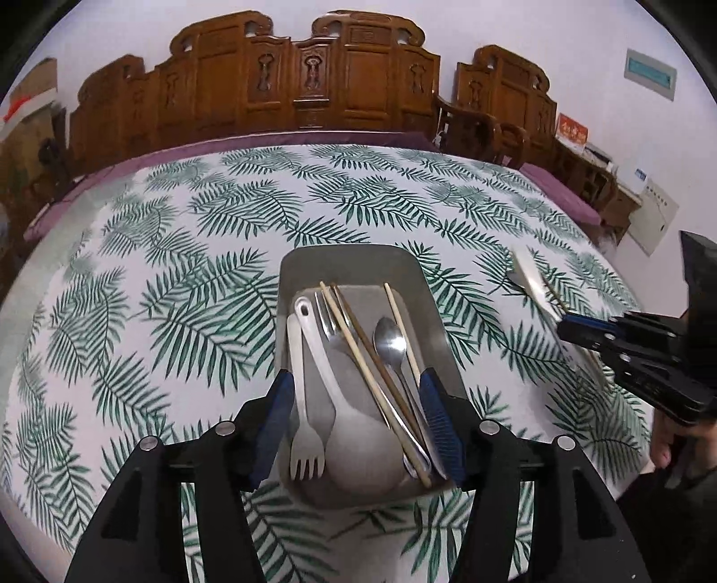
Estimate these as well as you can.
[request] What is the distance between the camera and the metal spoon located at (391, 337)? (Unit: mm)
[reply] 250 millimeters
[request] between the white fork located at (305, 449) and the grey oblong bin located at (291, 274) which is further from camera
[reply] the grey oblong bin
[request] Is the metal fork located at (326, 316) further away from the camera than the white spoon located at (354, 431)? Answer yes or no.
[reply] yes
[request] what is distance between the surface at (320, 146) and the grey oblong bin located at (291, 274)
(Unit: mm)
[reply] 497 millimeters
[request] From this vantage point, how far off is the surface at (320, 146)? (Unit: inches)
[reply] 23.1 inches
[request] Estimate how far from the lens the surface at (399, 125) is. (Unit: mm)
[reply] 1095 millimeters
